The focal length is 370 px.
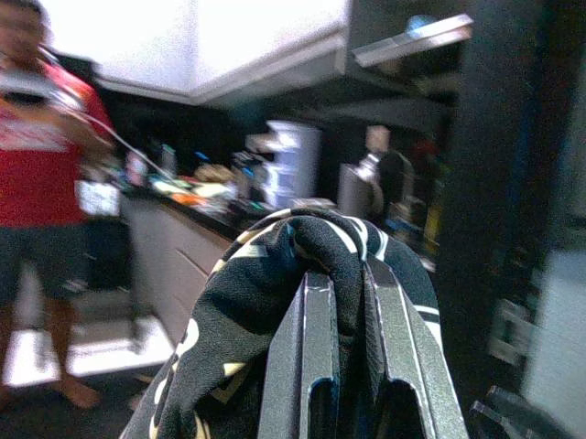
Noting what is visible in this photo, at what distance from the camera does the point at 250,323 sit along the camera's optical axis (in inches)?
3.90

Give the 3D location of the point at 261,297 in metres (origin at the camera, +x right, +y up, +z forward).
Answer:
(-0.009, -0.021, 0.099)

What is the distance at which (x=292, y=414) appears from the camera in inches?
2.41

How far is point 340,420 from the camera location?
81mm

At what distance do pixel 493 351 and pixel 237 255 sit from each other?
0.447 meters

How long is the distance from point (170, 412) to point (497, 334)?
1.492 feet

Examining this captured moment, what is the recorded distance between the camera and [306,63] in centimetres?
100.2

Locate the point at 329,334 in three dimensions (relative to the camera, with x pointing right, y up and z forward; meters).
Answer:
(0.007, -0.023, 0.073)

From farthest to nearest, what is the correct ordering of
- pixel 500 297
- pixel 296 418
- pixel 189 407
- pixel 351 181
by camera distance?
pixel 351 181 → pixel 500 297 → pixel 189 407 → pixel 296 418

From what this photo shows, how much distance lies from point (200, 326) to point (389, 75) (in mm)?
946

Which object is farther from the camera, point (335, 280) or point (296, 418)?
point (335, 280)

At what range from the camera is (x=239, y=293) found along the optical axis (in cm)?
9.9

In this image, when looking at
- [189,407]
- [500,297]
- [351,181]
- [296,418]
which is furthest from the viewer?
[351,181]

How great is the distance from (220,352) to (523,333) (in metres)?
0.449

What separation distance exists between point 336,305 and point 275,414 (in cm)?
3.1

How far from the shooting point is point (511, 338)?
43.3cm

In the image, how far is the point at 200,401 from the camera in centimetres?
8.6

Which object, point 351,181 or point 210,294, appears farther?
point 351,181

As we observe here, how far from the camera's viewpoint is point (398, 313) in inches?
3.02

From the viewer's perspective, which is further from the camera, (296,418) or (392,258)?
(392,258)

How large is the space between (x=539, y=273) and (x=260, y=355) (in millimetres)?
444

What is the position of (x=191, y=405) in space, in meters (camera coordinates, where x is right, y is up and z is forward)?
(-0.023, -0.042, 0.084)

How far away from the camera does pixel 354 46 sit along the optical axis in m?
0.862
